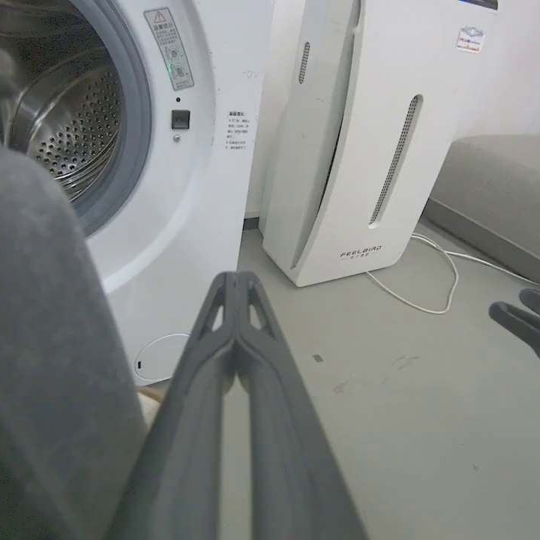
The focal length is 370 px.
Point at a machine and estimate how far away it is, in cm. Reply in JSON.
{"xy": [388, 57], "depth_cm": 67.8}
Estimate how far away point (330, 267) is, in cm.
96.0
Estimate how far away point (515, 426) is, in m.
0.70
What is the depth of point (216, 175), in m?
0.47
